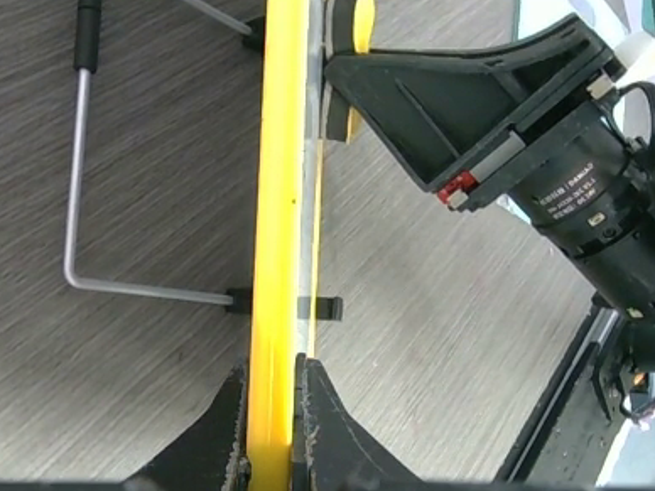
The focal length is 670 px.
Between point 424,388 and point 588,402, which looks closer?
point 424,388

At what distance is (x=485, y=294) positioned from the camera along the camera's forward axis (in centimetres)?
55.3

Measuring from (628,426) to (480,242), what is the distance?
1.222 feet

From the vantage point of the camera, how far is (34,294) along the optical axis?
0.904 ft

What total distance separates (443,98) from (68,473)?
24.4 cm

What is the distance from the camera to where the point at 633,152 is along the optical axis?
0.327m

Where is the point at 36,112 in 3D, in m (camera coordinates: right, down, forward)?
(-0.126, -0.058, 0.283)

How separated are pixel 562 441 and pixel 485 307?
18.9 centimetres

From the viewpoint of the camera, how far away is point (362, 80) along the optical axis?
33.2 cm

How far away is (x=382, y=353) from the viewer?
1.470ft

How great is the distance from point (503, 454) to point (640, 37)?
37.3cm

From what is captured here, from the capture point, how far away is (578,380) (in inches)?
26.19

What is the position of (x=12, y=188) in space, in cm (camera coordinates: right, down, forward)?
(-13.3, -2.4, 27.3)

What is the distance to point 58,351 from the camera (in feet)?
0.922

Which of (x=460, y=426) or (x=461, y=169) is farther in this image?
(x=460, y=426)

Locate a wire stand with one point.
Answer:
(78, 152)

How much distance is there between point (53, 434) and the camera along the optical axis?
277mm

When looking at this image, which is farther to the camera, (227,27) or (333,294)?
(333,294)
